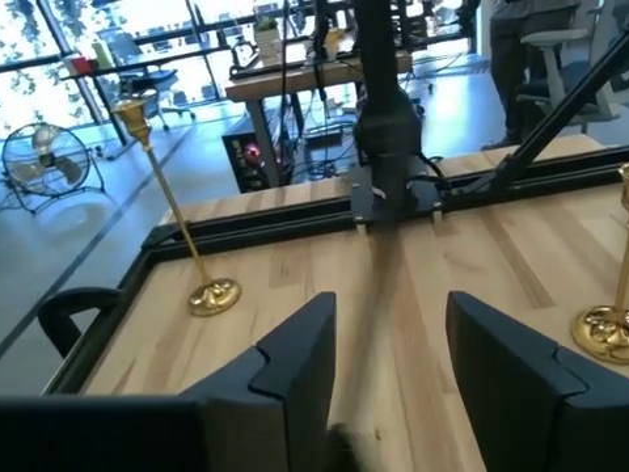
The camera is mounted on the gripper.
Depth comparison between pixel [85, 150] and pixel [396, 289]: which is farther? pixel [85, 150]
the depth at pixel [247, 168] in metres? 2.52
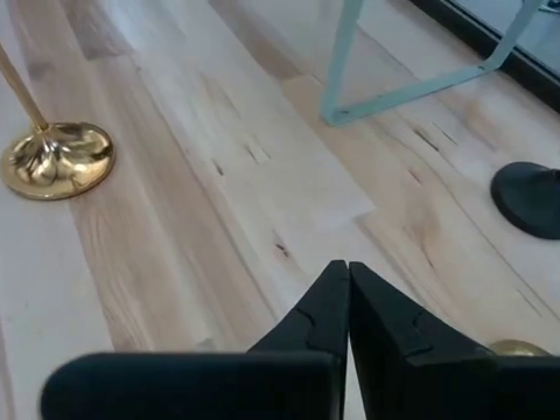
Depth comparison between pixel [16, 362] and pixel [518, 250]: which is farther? pixel [518, 250]
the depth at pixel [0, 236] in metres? 0.23
